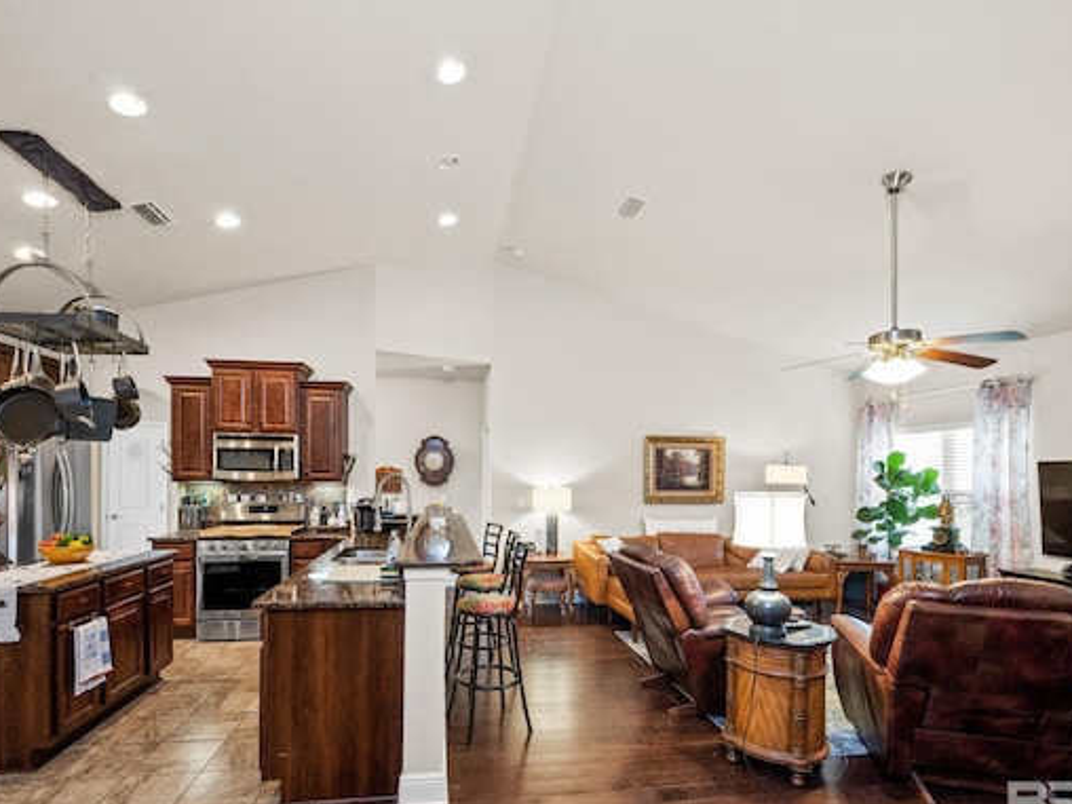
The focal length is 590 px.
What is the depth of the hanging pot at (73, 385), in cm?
256.8
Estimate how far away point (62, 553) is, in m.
3.336
